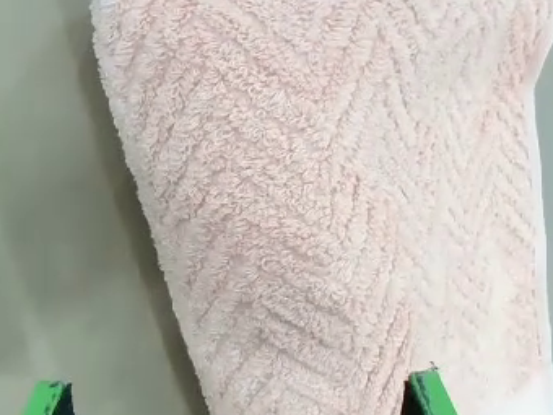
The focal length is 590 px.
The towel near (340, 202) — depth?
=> Maybe 16.2 cm.
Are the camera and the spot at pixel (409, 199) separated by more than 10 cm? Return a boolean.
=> True
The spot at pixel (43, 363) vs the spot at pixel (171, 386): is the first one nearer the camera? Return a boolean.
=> True
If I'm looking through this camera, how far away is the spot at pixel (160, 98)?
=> The spot at pixel (160, 98) sits about 14.6 cm away.
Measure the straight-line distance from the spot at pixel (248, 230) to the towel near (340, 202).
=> ~2.7 cm
